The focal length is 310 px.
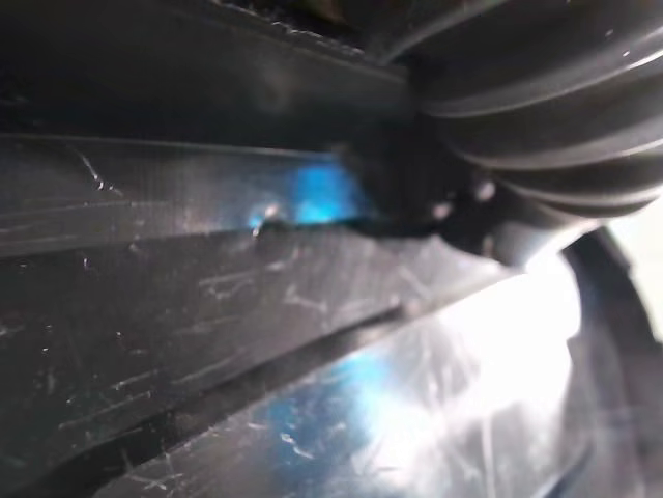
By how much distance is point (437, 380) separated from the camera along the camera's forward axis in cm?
11.6

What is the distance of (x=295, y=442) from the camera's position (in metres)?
0.084

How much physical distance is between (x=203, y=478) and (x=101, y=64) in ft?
0.283

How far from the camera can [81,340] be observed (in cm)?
5.8

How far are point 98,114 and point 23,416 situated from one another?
0.055 meters

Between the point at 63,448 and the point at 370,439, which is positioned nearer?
the point at 63,448

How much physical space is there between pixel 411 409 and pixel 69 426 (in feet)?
0.299

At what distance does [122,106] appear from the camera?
0.061m

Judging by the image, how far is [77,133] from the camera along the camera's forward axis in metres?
0.059

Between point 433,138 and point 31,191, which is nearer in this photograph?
point 31,191

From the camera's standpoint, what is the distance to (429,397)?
113 millimetres

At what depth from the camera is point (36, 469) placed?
0.053m

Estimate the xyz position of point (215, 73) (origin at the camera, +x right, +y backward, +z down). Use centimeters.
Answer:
(-2.6, -6.5, -3.8)

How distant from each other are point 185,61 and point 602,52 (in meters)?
0.067

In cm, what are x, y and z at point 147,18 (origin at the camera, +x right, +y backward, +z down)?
(-3.4, -5.5, -4.2)

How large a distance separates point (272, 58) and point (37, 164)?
4.8 centimetres

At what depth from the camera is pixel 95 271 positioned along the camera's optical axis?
6.0 cm

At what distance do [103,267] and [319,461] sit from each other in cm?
7.2

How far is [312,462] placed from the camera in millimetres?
86

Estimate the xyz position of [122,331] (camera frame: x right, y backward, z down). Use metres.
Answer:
(-0.043, -0.063, 0.015)

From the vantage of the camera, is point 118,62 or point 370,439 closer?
point 118,62
